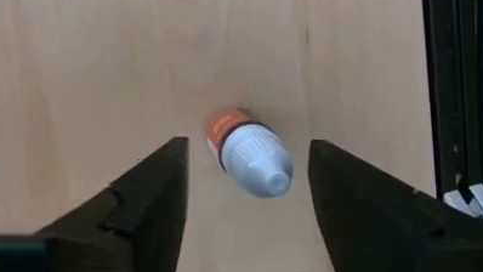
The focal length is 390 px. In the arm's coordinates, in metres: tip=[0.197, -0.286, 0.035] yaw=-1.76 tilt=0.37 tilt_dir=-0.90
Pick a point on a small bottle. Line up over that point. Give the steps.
Small bottle: at (245, 146)
Going straight down, the gripper lands at: (256, 159)
Offset right in the image ≈ -0.004 m
Offset up in the image ≈ 0.004 m
Image right, in the arm's axes = (cos(yaw), sin(yaw)) = (cos(-1.76), sin(-1.76)) = (-0.188, -0.982)
Image up, in the arm's axes = (-sin(yaw), cos(yaw)) = (0.982, -0.188)
Move = offset right * image right + offset up * image up = -0.004 * (-0.188, -0.982) + 0.004 * (0.982, -0.188) = (0.005, 0.003) m
Goal = tip + move = (0.197, -0.286) + (0.005, 0.003) = (0.202, -0.283) m
Distance to move = sqrt(0.005^2 + 0.003^2) = 0.006 m
Lined up before the move (within 0.02 m)? 0.006 < 0.02, so yes
